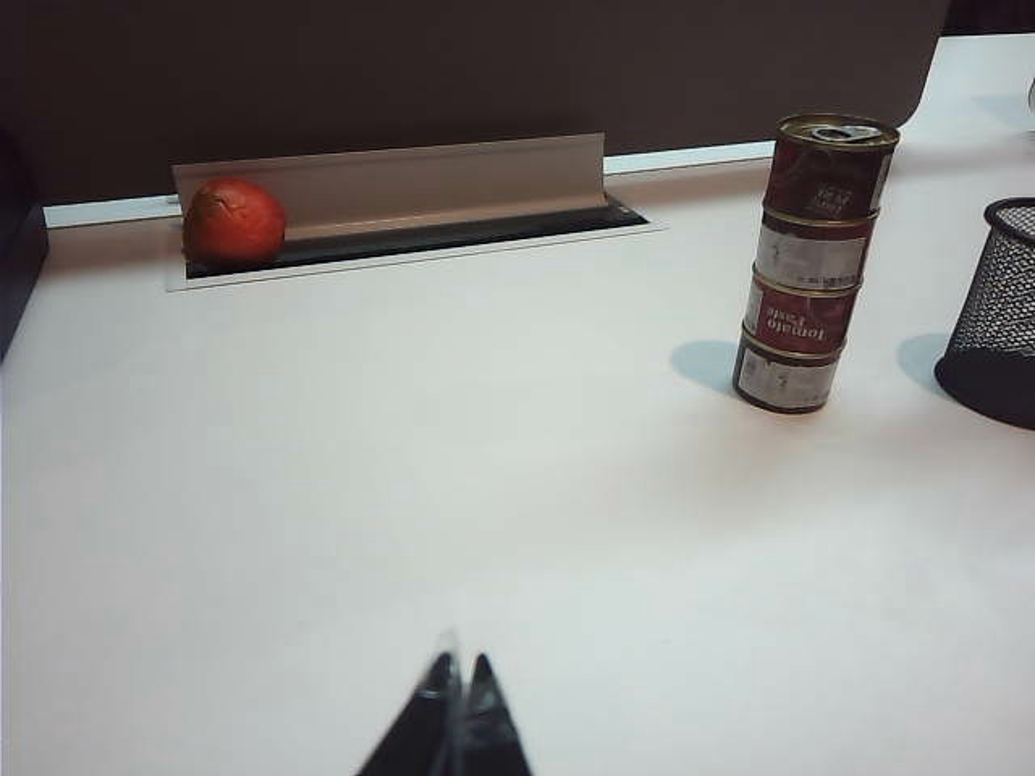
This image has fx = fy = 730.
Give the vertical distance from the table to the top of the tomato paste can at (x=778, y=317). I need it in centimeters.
Approximately 6.6 centimetres
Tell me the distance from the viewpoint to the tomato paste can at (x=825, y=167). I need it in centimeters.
Approximately 32.2 centimetres
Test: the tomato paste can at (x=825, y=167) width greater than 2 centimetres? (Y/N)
Y
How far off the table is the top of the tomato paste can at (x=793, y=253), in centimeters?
Approximately 10.2 centimetres
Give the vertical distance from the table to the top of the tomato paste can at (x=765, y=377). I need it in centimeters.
Approximately 3.2 centimetres
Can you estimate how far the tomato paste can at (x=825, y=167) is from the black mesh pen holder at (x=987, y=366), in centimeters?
Approximately 16.9 centimetres
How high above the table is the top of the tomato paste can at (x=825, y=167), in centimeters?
Approximately 14.1 centimetres
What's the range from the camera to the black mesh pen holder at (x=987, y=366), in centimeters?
Approximately 40.4 centimetres
